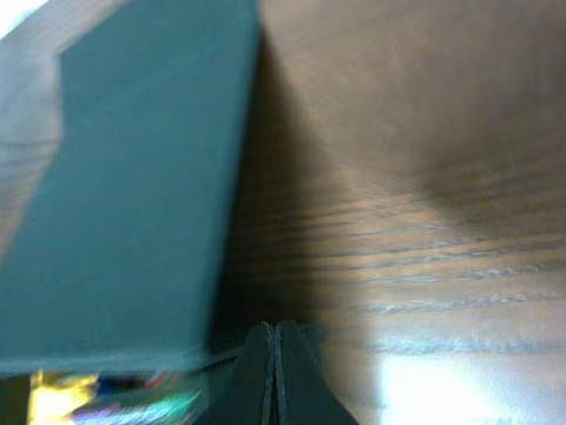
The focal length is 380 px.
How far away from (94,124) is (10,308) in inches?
5.67

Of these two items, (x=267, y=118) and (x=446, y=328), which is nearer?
(x=446, y=328)

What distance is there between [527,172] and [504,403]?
8.8 cm

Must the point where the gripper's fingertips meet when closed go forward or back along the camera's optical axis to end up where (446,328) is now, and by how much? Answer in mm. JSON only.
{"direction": "forward", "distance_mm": 63}

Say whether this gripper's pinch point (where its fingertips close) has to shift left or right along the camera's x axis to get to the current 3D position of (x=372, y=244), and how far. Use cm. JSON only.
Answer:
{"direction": "right", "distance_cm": 4.4}

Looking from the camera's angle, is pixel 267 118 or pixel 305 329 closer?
pixel 305 329

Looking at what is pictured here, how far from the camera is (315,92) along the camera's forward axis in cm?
19.7

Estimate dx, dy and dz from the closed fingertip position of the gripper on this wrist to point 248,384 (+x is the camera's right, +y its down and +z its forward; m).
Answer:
(-0.002, -0.005, -0.028)

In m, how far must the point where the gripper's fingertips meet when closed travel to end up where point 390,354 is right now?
0.094

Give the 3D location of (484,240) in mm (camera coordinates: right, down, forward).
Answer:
(79, 11, 154)

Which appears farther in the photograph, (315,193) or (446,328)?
(315,193)

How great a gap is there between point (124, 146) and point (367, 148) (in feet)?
0.481

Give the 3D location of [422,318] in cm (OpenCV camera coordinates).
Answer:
(5.9, 4.5, 16.3)

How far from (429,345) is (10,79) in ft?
1.452

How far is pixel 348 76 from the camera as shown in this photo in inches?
7.40

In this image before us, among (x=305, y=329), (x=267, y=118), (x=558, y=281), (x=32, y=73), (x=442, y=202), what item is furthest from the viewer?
(x=32, y=73)

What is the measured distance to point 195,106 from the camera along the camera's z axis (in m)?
0.216

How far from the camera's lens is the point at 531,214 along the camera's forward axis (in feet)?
0.480

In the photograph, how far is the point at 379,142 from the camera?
0.178 meters

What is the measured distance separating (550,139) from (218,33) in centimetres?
18.4

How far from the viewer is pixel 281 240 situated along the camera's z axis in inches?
7.91

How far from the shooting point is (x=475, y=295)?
0.504 feet

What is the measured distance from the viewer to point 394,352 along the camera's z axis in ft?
0.551

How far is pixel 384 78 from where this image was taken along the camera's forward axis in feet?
0.586

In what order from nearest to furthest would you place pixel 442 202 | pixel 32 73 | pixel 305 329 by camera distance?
pixel 442 202 → pixel 305 329 → pixel 32 73

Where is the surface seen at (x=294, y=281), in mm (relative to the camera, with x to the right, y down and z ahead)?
(5, 35, 195)
